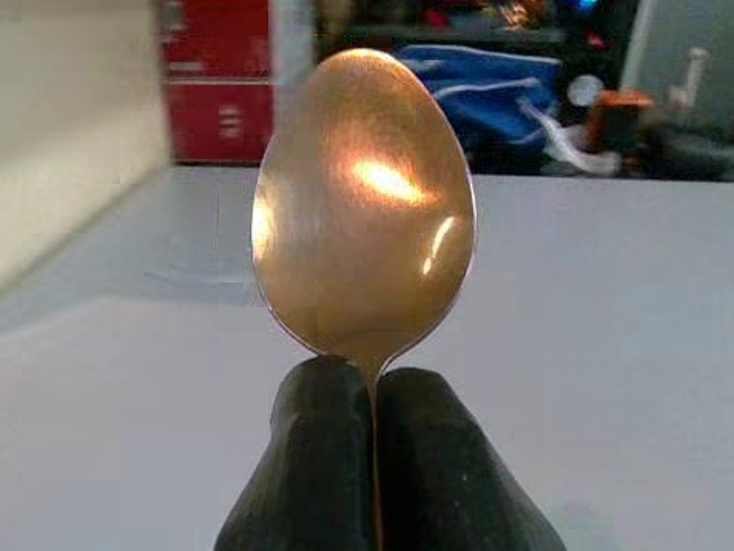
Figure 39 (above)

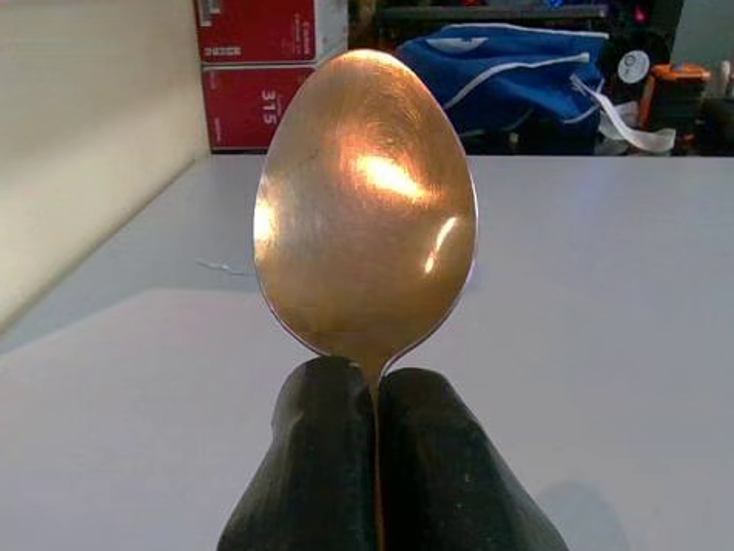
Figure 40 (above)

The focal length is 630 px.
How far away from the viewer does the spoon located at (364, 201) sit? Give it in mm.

117mm

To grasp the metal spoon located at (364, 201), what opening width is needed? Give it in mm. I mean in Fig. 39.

44mm

